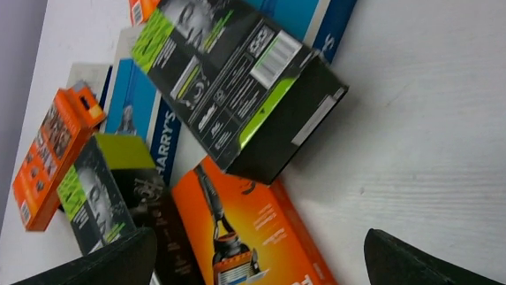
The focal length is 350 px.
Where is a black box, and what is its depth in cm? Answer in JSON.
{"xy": [114, 192], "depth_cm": 31.2}
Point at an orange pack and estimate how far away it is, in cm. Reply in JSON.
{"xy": [74, 112], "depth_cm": 43.9}
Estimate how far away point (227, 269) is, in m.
0.30
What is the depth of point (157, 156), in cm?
37.9
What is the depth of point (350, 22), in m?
0.29
